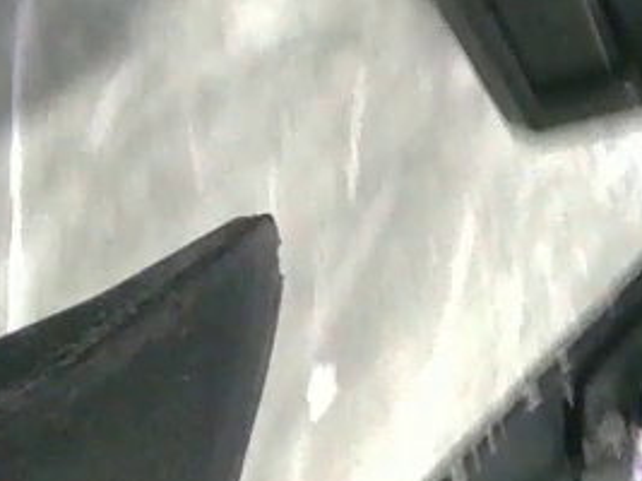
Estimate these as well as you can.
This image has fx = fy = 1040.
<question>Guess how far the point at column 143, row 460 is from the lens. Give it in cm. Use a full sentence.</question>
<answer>From the lens, the point at column 143, row 460 is about 11.2 cm away.</answer>
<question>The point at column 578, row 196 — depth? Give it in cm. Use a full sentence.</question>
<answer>The camera sees the point at column 578, row 196 at a depth of 31.8 cm.</answer>
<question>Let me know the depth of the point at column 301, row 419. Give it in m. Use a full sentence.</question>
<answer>Looking through the camera, the point at column 301, row 419 is about 0.262 m away.</answer>
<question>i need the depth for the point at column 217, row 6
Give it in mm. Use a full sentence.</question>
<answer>From where the picture was taken, the point at column 217, row 6 is about 189 mm away.</answer>
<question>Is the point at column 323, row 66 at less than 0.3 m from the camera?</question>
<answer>Yes.</answer>
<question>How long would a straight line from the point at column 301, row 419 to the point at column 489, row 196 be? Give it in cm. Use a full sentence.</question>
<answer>The point at column 489, row 196 lies at a distance from the point at column 301, row 419 of about 7.5 cm.</answer>
